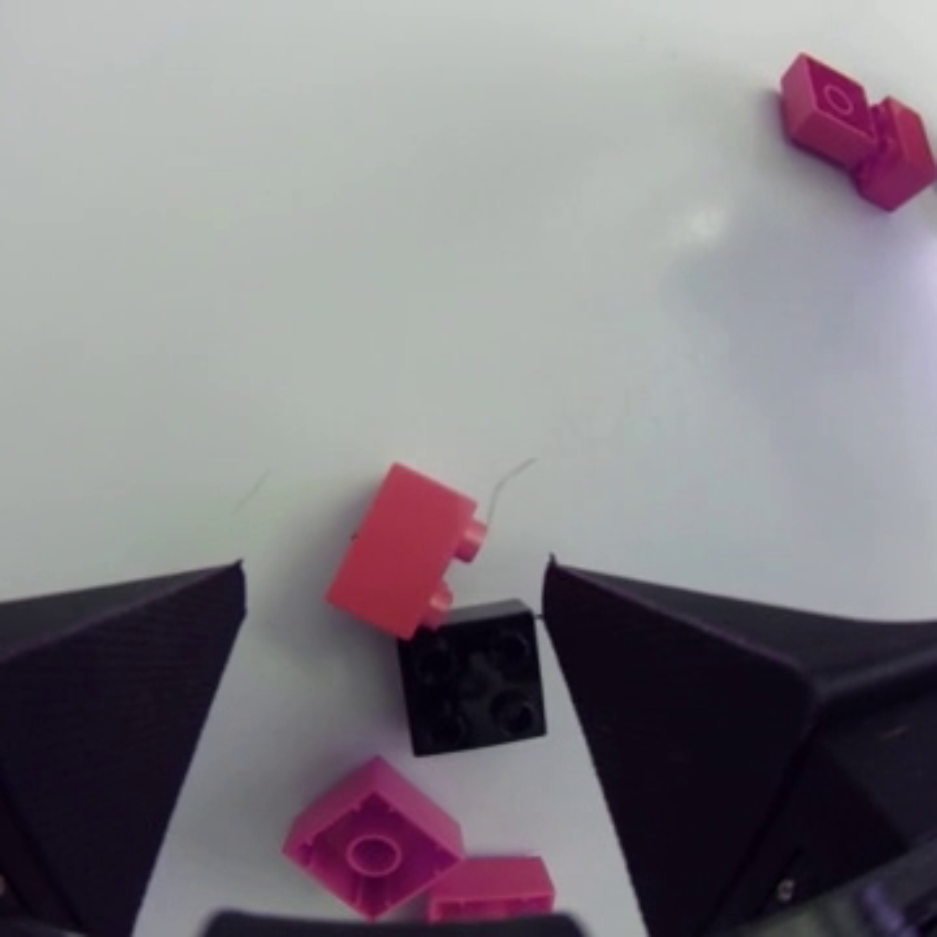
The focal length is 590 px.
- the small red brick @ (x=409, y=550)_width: 0.02m
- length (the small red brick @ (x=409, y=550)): 0.03m
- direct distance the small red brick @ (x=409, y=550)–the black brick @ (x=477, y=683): 0.04m
